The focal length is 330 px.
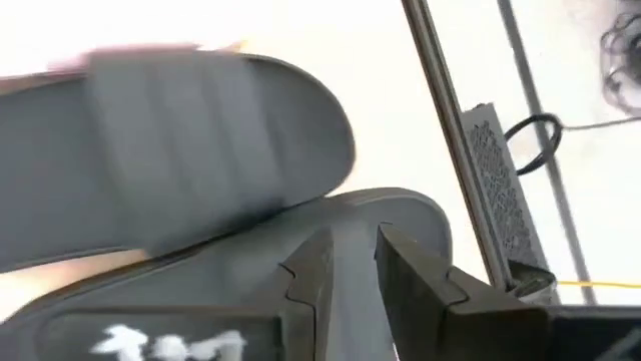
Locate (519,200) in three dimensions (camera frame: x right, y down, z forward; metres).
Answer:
(0.455, 0.044, 0.733)

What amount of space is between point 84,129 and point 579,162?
202.8 cm

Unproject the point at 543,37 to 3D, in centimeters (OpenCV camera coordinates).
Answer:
(110.3, -71.2, 157.8)

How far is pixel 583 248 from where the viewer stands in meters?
1.596

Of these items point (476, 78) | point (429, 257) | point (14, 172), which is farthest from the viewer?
point (476, 78)

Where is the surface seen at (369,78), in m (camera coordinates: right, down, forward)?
(0.056, -0.119, 0.374)

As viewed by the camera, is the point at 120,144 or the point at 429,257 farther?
the point at 120,144

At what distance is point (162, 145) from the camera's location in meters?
0.175

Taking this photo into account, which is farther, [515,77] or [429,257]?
[515,77]

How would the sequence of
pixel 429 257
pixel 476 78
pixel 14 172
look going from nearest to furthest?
pixel 429 257, pixel 14 172, pixel 476 78

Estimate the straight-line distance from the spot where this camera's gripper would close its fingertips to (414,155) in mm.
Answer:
302

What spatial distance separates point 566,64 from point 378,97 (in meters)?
1.767

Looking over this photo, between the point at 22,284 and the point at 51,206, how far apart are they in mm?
48

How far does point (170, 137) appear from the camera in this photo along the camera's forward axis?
0.176 m

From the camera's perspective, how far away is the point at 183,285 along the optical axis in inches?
6.93

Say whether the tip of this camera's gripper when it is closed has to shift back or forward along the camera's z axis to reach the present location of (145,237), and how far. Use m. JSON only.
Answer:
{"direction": "forward", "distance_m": 0.066}

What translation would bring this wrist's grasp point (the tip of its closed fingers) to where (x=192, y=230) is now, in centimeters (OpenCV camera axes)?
(-8.4, 1.0, 7.5)

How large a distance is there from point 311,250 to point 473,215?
1.267 ft

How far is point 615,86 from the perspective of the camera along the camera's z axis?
5.502 feet

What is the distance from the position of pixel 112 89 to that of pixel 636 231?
7.724ft

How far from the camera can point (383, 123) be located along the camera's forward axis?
378 millimetres

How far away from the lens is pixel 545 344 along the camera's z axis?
35 millimetres

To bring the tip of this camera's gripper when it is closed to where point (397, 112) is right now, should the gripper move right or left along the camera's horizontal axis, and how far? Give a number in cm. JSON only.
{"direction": "right", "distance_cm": 8.1}

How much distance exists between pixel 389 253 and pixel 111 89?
16.5cm

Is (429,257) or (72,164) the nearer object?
(429,257)

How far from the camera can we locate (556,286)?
1.377ft

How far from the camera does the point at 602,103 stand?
1.653m
